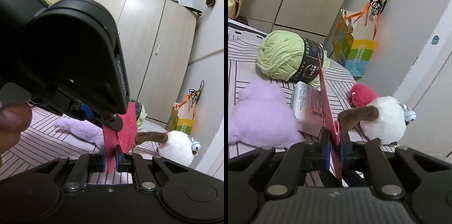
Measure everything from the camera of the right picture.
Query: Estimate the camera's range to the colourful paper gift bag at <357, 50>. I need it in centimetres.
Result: 73.2 centimetres
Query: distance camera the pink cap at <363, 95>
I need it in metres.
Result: 0.350 metres
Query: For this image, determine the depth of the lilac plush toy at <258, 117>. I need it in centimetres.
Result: 17.9 centimetres
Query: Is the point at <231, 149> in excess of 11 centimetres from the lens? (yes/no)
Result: yes
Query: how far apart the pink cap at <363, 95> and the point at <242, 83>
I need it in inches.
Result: 8.1 inches
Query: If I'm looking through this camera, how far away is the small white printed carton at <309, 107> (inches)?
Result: 10.2 inches
